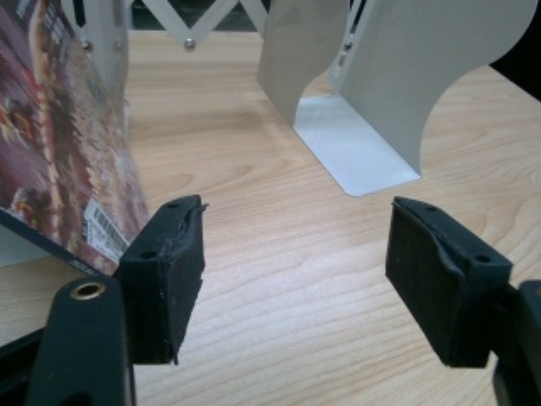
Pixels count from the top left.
[request] If you measured straight from the dark red cover at (21, 127) to the point at (73, 82) with a ruler, what would you get, in mm?
[reply] 92 mm
[request] Checking: how far is the dark red cover at (21, 127) from my camera right now, in mm?
[reply] 145 mm
[request] The point at (83, 26) — depth, in mm?
[reply] 254 mm
[request] Of the point at (73, 82) and the point at (357, 173), which has the smaller depth?
[reply] The point at (73, 82)
[request] The point at (75, 53) is how far from the camera, in mm?
[reply] 243 mm
